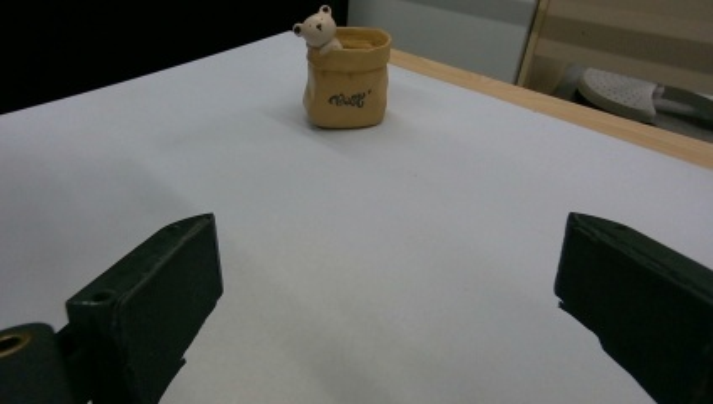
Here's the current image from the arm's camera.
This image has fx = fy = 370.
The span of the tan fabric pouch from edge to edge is 7.2 cm.
